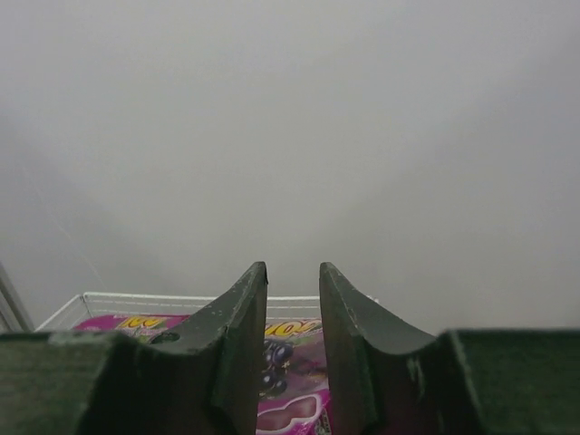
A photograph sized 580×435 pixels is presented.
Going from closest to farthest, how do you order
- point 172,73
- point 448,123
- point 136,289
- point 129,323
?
point 129,323 < point 448,123 < point 172,73 < point 136,289

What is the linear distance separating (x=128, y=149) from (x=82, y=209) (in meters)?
0.14

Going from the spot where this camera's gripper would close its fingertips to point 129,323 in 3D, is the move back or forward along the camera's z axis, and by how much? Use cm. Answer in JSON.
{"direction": "forward", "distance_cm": 17.2}

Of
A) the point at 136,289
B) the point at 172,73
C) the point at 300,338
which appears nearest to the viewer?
the point at 300,338

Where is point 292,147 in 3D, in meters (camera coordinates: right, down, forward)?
(-0.002, -0.090, 0.431)

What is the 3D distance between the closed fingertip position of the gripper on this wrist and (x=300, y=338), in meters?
0.12

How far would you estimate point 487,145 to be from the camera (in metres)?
0.39

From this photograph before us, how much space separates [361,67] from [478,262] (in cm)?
28.1

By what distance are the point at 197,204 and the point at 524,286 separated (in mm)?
445

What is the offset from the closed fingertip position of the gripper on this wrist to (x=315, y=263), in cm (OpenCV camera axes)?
(3.3, 3.9, 34.5)

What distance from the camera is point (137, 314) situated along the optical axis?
355 mm

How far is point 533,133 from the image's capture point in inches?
14.89

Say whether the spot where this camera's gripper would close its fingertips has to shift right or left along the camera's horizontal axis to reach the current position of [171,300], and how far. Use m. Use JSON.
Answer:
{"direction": "left", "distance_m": 0.116}

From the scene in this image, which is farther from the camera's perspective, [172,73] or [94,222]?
[94,222]

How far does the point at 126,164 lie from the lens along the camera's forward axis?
0.48 metres

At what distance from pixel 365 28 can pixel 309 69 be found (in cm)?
7.1

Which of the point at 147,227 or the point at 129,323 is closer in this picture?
the point at 129,323

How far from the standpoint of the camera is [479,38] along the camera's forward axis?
1.157 feet

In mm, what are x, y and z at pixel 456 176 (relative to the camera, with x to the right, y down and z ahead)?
(189, -53, 411)

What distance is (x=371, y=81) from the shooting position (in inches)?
15.16

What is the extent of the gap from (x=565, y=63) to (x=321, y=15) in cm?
24.9

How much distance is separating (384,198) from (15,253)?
2.003ft

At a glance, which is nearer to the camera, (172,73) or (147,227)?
(172,73)

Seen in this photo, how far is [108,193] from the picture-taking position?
508 millimetres

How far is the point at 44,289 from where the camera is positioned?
24.44 inches

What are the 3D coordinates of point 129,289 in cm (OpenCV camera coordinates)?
(-27.1, 11.2, 58.2)

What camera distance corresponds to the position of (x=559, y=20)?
0.34 meters
